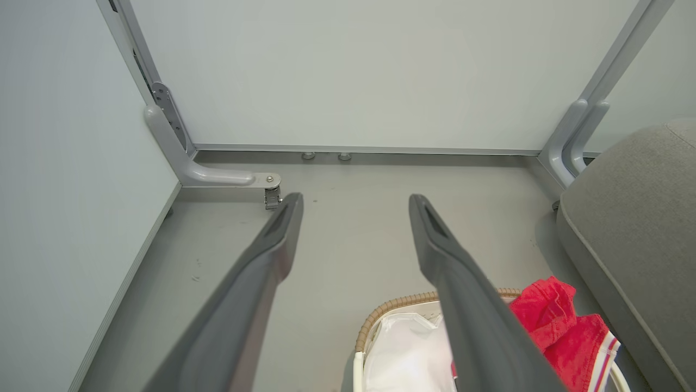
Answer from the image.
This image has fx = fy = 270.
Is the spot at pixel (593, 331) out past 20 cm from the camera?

yes

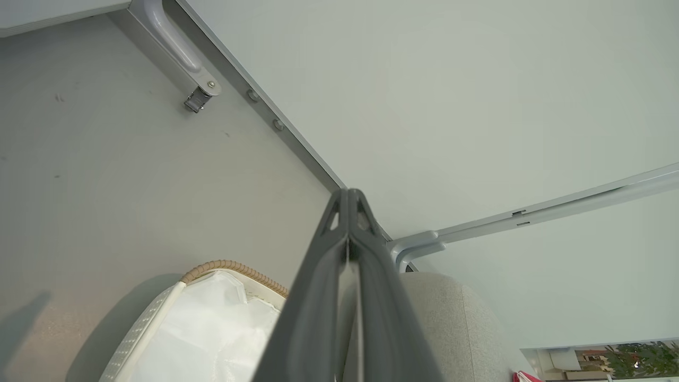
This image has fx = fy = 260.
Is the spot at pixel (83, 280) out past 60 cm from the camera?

no

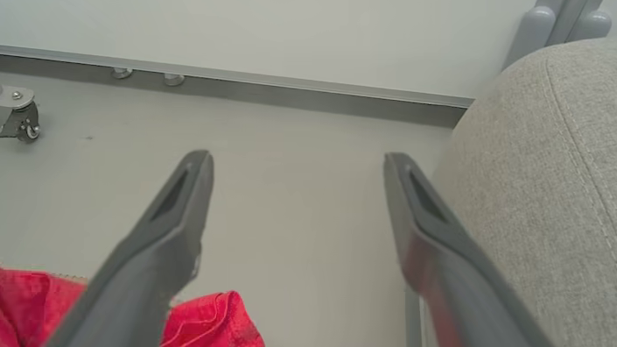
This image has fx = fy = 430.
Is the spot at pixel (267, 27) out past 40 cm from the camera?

yes

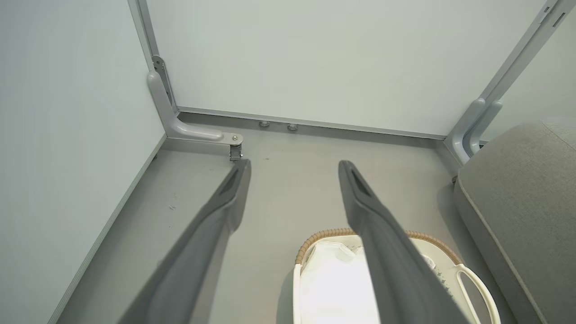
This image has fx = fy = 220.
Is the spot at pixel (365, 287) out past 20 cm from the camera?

yes

